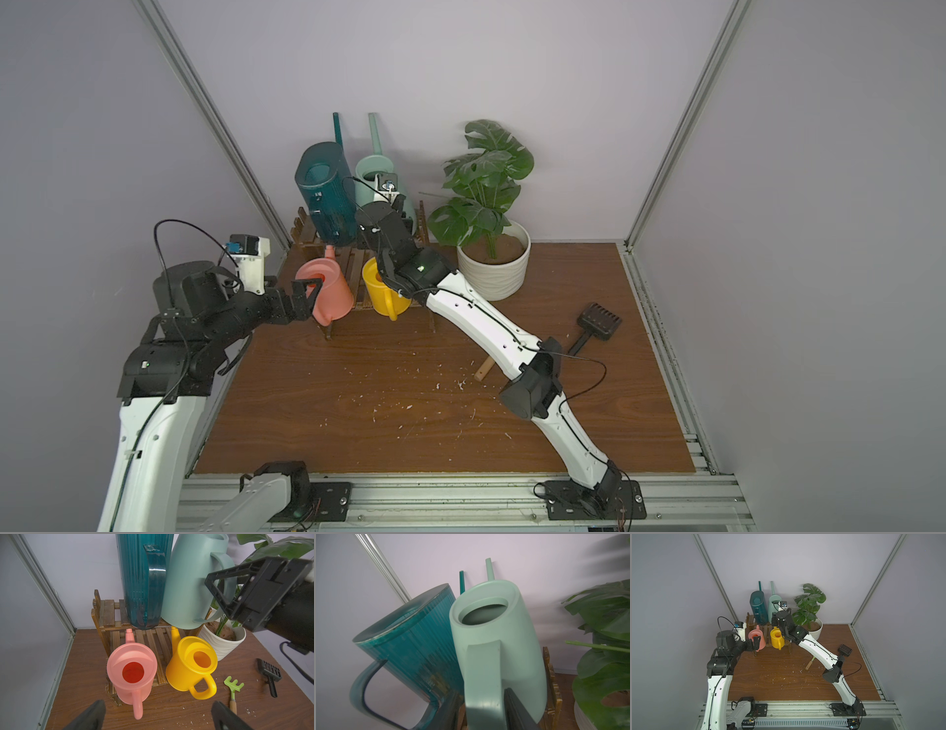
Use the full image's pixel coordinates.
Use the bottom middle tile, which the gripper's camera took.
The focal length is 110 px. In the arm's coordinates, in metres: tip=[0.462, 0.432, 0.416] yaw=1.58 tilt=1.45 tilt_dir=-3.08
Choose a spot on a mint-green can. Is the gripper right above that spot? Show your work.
Mint-green can: at (494, 639)
Spot straight below the gripper: (477, 695)
Offset right in the picture ≈ 0.028 m
Offset up in the picture ≈ 0.022 m
Picture right, in the arm's axes = (cos(yaw), sin(yaw)) = (cos(1.58), sin(1.58)) = (-0.009, 1.000)
Picture up, in the arm's axes = (-sin(yaw), cos(yaw)) = (-1.000, -0.009)
Move = offset right × picture right + offset up × picture up = 0.028 × (-0.009, 1.000) + 0.022 × (-1.000, -0.009) = (-0.022, 0.028) m
Target = tip + move = (0.462, 0.432) + (-0.022, 0.028) = (0.440, 0.460) m
Length of the move = √((-0.022)² + 0.028²) = 0.036 m
Lined up (within 0.02 m)? 0.036 ≥ 0.02, so no
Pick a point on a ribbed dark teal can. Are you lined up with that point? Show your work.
Ribbed dark teal can: at (411, 642)
Spot straight below the gripper: (477, 695)
Offset right in the picture ≈ -0.074 m
Offset up in the picture ≈ 0.056 m
Picture right, in the arm's axes = (cos(yaw), sin(yaw)) = (cos(1.58), sin(1.58)) = (-0.009, 1.000)
Picture up, in the arm's axes = (-sin(yaw), cos(yaw)) = (-1.000, -0.009)
Move = offset right × picture right + offset up × picture up = -0.074 × (-0.009, 1.000) + 0.056 × (-1.000, -0.009) = (-0.055, -0.075) m
Target = tip + move = (0.462, 0.432) + (-0.055, -0.075) = (0.407, 0.357) m
Length of the move = √((-0.055)² + (-0.075)²) = 0.093 m
Lined up (within 0.02 m)? 0.093 ≥ 0.02, so no
